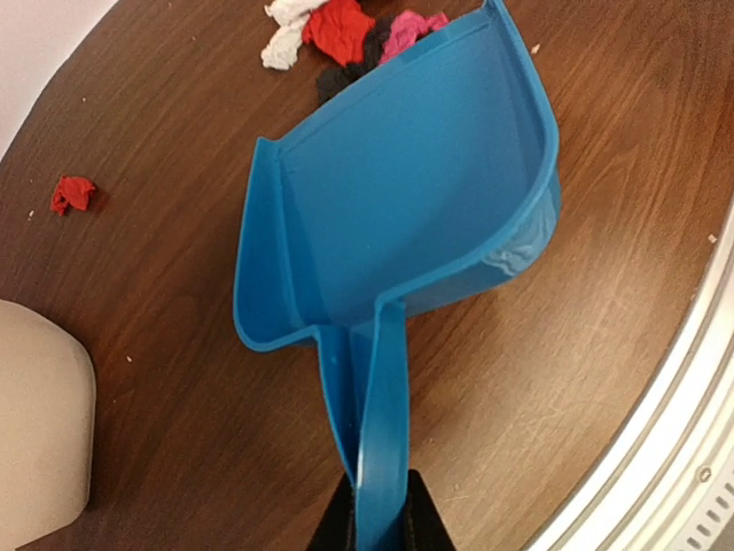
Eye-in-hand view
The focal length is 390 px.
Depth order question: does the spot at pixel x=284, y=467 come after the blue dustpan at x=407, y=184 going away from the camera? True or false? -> True.
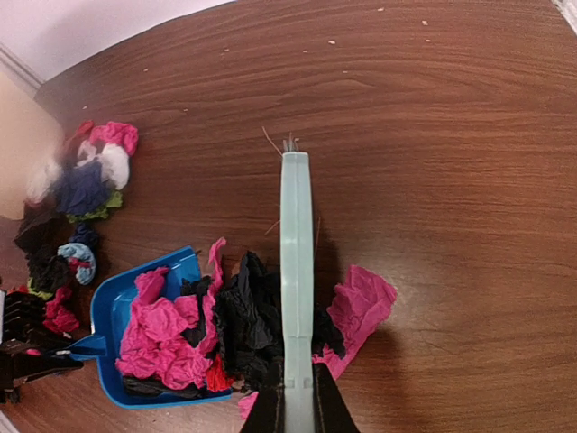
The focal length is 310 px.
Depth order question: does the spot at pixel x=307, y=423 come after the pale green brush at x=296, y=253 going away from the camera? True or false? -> False.
